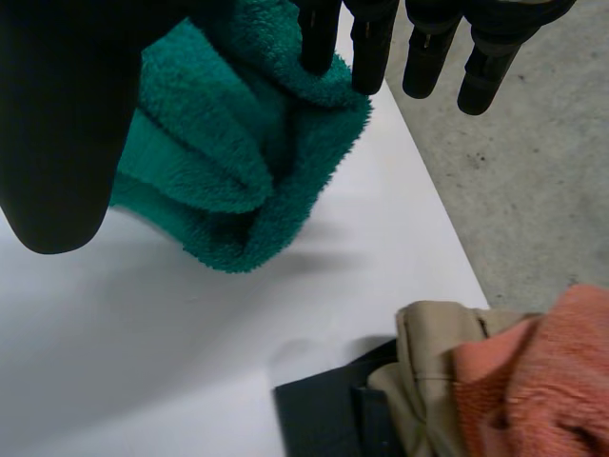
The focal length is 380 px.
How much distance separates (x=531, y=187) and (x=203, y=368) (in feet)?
1.562

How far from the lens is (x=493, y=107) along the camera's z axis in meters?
0.529

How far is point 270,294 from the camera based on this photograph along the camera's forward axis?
0.847 ft

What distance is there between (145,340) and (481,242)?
475 millimetres

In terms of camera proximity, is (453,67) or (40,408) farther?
(453,67)

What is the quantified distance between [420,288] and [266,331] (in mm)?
197

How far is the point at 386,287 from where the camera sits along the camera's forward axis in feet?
1.113

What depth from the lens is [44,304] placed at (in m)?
0.180

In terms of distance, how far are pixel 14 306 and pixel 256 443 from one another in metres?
0.143

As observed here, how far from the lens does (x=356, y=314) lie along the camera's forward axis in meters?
0.300

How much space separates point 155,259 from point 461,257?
43.6 centimetres

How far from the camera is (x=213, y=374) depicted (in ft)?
0.699

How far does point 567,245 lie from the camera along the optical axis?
465 millimetres

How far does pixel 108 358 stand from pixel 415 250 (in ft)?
1.040

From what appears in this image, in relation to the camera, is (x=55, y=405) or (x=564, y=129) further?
(x=564, y=129)

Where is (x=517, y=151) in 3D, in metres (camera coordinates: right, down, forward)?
(0.294, -0.100, 0.506)

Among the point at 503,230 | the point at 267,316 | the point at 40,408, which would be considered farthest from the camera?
the point at 503,230

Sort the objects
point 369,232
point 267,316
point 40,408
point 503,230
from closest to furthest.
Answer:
point 40,408 < point 267,316 < point 369,232 < point 503,230

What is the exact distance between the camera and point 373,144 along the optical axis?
18.35 inches

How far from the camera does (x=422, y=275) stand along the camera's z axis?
0.398m

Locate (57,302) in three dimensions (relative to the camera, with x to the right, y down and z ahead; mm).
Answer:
(-120, 38, 183)

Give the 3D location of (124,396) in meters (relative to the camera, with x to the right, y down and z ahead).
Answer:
(-0.088, 0.085, 0.184)
